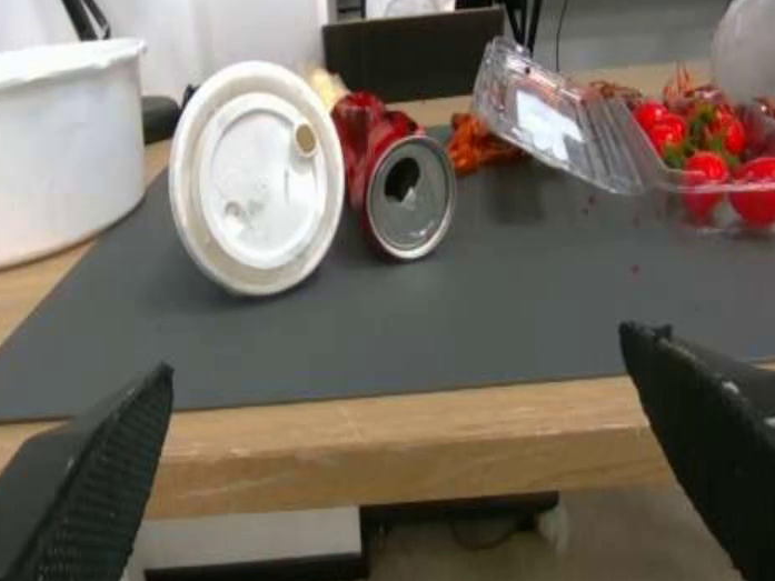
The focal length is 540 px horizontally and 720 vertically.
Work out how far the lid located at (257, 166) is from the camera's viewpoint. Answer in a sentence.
I'd estimate 26.6 centimetres.

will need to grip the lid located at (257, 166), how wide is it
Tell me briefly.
About 8.7 centimetres across.

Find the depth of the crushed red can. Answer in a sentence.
Its depth is about 30.0 centimetres.

